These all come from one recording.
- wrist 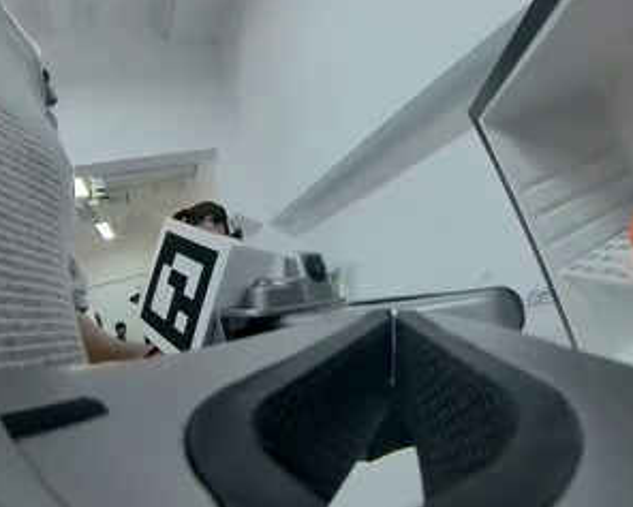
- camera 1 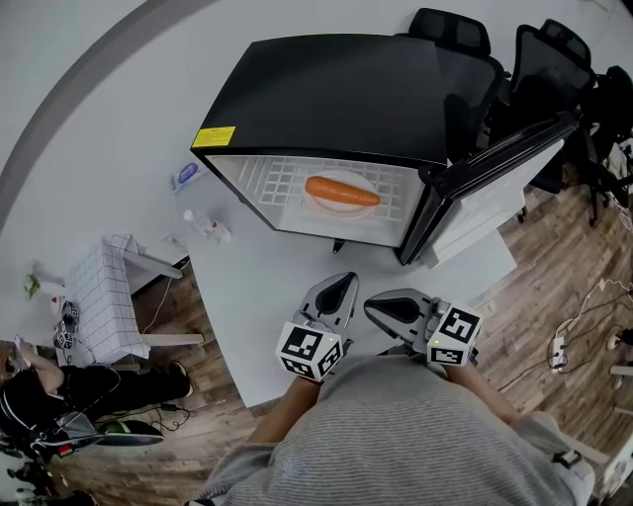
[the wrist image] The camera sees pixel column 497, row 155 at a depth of 37 cm.
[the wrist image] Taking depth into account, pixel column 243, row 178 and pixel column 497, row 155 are 193 cm apart.
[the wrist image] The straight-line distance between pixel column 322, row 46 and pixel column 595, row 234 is 122 cm.
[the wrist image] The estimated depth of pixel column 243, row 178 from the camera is 212 cm.
